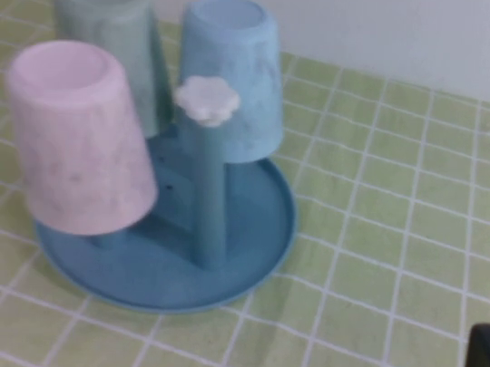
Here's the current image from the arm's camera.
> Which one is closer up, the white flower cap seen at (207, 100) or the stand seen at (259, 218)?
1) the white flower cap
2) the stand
1
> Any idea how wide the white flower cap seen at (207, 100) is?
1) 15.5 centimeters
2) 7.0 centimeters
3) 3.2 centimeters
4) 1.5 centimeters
3
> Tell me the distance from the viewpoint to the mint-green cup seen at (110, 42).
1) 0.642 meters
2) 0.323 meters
2
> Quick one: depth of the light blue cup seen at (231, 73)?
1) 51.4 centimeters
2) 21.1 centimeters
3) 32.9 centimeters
3
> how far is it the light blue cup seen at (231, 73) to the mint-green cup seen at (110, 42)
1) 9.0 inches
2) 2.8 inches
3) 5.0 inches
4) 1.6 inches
2
